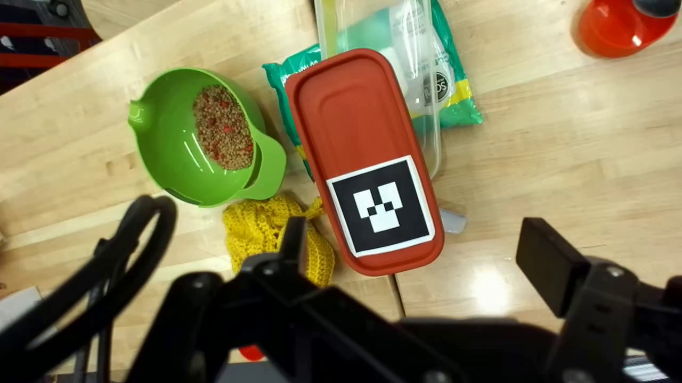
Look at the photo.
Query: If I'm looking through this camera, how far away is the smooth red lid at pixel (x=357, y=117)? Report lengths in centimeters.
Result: Roughly 40.2 cm
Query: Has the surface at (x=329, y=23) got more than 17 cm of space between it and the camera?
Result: Yes
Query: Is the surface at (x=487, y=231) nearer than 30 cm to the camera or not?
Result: No
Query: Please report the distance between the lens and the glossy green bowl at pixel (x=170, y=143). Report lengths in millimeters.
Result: Roughly 585 mm
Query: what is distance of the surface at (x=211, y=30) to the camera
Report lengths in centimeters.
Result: Roughly 56.3 cm
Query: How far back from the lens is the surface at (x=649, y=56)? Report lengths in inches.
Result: Roughly 16.3 in
